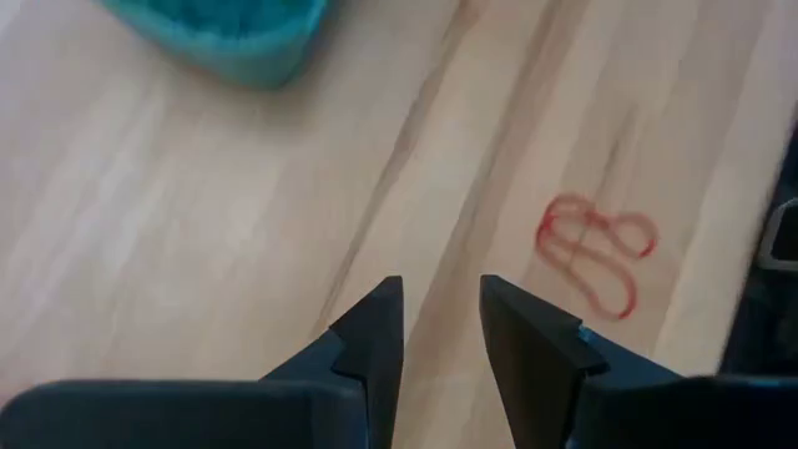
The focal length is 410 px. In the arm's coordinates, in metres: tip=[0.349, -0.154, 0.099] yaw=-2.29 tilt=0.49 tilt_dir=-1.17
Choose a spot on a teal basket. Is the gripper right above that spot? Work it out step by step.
Teal basket: at (264, 36)
Going straight down, the gripper lands at: (377, 283)
Gap right in the picture ≈ -0.053 m
Gap up in the picture ≈ 0.093 m
Picture right, in the arm's axes = (cos(yaw), sin(yaw)) = (cos(-2.29), sin(-2.29)) = (-0.659, -0.752)
Picture up, in the arm's axes = (-sin(yaw), cos(yaw)) = (0.752, -0.659)
Move = gap right · picture right + gap up · picture up = -0.053 · (-0.659, -0.752) + 0.093 · (0.752, -0.659) = (0.105, -0.021) m
Target = tip + move = (0.349, -0.154) + (0.105, -0.021) = (0.454, -0.175) m
Length of the move = √(0.105² + (-0.021)²) = 0.107 m
Lined up (within 0.02 m)? 0.107 ≥ 0.02, so no
